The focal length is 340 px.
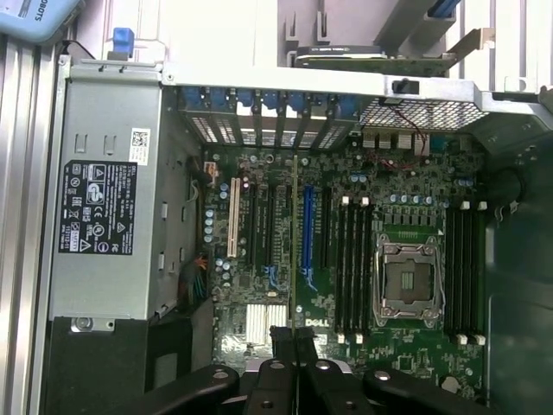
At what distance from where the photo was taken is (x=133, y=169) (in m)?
0.23

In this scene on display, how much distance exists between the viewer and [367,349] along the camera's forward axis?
0.38 m

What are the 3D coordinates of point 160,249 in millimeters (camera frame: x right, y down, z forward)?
(-86, 28, 254)

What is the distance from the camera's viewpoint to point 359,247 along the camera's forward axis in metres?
0.38

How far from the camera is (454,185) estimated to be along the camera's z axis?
39.1cm

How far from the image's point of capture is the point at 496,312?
0.37 metres

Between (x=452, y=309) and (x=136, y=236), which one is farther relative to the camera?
(x=452, y=309)

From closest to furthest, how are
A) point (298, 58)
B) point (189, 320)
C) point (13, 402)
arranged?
point (189, 320) < point (298, 58) < point (13, 402)

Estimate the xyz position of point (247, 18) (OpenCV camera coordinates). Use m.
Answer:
(-0.035, -0.237, 0.414)

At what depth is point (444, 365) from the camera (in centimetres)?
37.8

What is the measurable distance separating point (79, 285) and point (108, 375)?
63 millimetres

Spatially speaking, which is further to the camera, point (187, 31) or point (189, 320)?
point (187, 31)

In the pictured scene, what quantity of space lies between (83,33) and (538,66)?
0.56 metres

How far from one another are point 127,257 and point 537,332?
0.36 m

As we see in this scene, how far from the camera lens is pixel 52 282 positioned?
228 mm

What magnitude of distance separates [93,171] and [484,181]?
1.311ft

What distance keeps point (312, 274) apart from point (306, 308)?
3.8 centimetres

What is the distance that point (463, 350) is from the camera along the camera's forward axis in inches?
14.97

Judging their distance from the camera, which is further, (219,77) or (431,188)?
(431,188)

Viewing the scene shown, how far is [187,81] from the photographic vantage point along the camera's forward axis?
0.23 m

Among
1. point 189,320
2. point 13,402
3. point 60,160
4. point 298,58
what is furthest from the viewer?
point 13,402

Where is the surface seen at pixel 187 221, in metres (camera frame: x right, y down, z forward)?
(-0.088, 0.010, 0.338)

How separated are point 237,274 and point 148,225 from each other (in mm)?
162
